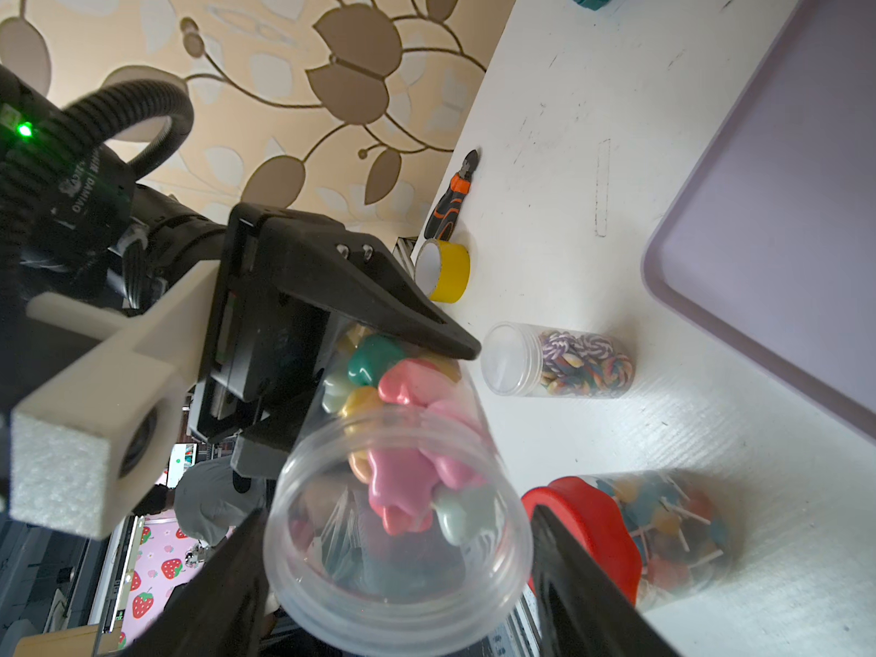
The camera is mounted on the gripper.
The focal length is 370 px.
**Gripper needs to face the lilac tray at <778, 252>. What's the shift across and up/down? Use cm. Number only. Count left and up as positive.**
[-23.8, 2.2]

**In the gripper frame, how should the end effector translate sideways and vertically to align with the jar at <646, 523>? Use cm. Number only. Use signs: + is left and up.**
[-14.7, -10.5]

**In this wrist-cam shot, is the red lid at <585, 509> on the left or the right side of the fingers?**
right

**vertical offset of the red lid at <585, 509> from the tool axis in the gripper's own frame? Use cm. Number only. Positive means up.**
-9.1

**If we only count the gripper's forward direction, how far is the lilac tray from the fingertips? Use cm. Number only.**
16.1

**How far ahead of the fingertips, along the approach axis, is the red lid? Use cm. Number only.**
7.8

